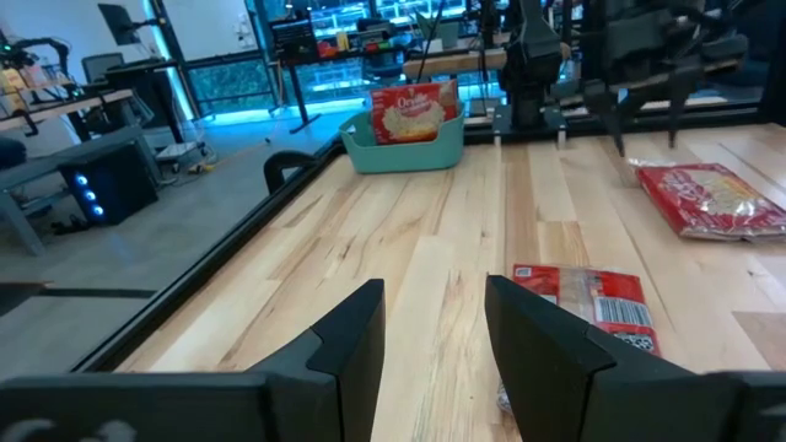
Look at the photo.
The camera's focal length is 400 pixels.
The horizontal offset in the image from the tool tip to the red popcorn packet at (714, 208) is thirty-one centimetres to the right.
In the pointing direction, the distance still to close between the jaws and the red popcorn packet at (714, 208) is twenty-eight centimetres.
